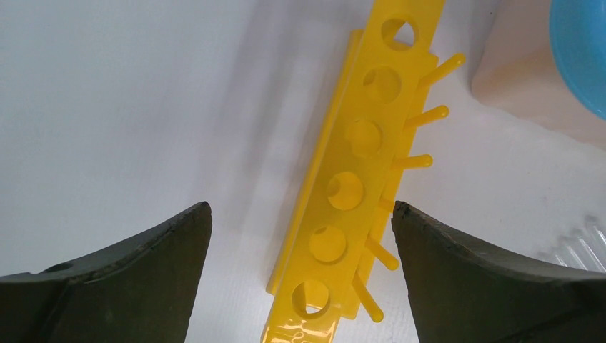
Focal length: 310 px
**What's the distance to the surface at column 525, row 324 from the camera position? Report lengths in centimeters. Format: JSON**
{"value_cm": 6.1}

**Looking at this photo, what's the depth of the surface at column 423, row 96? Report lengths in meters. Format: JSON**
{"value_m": 0.259}

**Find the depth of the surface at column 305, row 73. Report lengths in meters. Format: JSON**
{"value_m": 0.262}

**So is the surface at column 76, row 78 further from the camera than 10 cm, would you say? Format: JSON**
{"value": true}

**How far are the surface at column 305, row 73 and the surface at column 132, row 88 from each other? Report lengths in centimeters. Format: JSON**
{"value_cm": 14.6}

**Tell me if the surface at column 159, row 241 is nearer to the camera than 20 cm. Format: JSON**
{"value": true}

